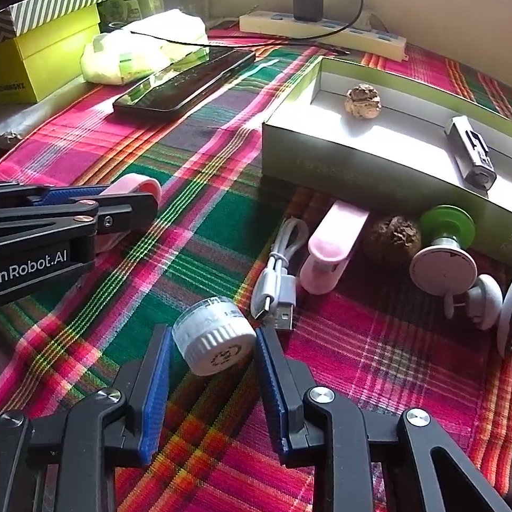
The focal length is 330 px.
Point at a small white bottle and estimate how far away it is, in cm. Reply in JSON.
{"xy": [214, 343], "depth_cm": 10.5}
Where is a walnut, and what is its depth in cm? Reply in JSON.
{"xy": [363, 102], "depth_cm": 20.9}
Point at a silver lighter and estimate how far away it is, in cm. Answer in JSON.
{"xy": [472, 152], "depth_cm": 16.7}
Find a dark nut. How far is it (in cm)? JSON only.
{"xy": [392, 239], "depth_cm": 12.9}
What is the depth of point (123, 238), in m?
0.175
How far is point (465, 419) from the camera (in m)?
0.093
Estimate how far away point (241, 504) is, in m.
0.090
